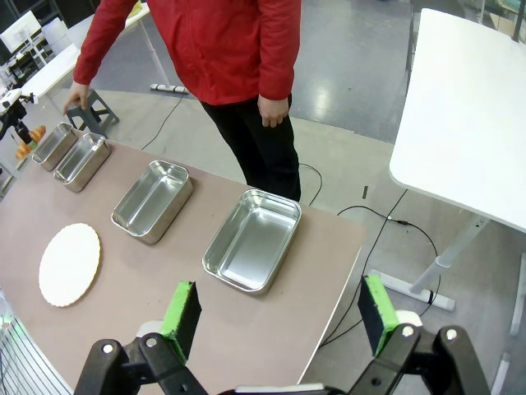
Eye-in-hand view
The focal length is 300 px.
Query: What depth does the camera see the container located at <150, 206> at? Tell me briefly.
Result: That's 66.6 centimetres.
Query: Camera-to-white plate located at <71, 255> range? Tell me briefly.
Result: Around 62.4 centimetres.
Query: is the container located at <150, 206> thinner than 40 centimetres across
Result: yes
